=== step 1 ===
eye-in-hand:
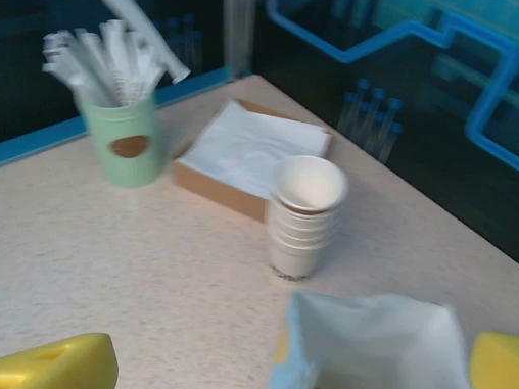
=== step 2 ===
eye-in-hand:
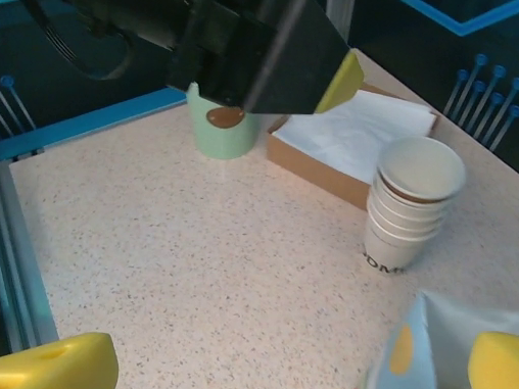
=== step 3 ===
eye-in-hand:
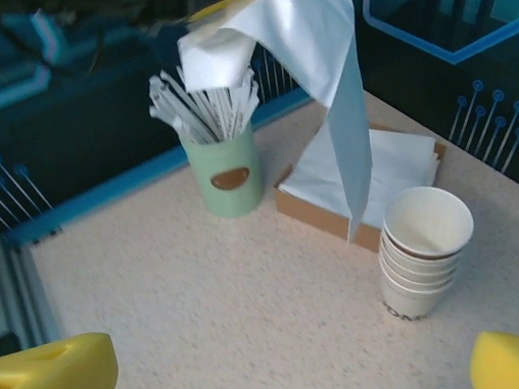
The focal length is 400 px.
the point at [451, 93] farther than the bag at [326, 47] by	0.375 m.
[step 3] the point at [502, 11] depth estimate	0.530 m.
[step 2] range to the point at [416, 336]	0.211 m.
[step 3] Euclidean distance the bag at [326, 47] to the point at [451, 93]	0.472 m.
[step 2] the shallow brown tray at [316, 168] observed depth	0.592 m.
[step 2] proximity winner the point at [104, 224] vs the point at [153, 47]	The point at [104, 224].
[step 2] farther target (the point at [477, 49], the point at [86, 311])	The point at [477, 49].
